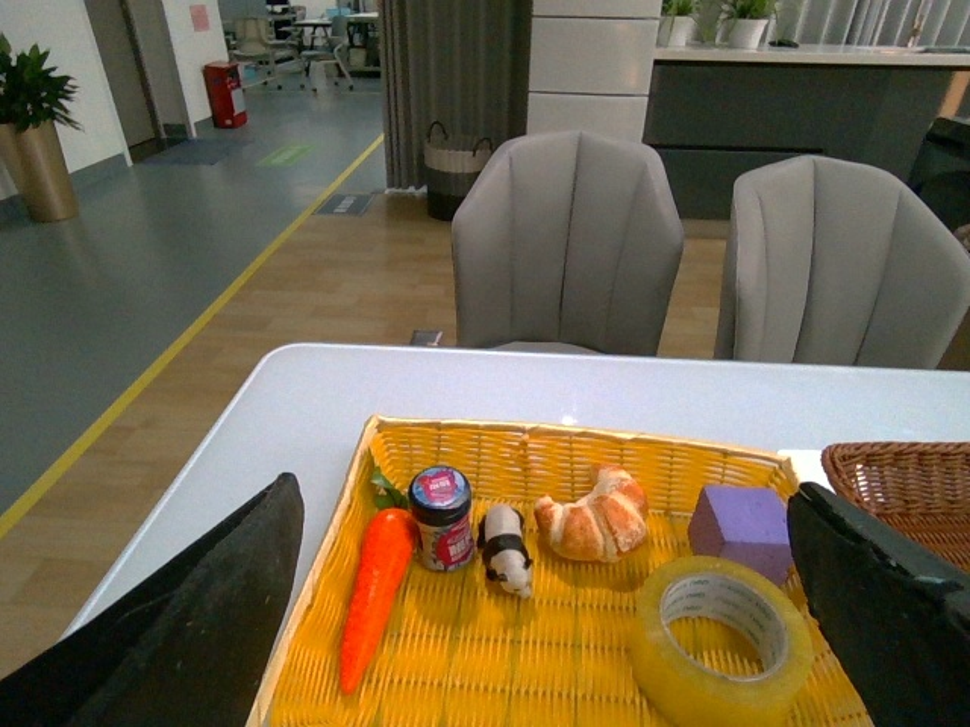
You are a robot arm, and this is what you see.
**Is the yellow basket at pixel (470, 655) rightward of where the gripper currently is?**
no

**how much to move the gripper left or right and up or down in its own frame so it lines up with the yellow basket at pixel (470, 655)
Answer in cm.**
left 1.8 centimetres / down 32.4 centimetres

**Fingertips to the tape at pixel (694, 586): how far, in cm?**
39.2 centimetres

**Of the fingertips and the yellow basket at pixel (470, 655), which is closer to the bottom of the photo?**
the yellow basket at pixel (470, 655)

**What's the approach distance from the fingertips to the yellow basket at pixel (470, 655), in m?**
0.195 metres

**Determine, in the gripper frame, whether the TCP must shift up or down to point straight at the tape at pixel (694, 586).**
down

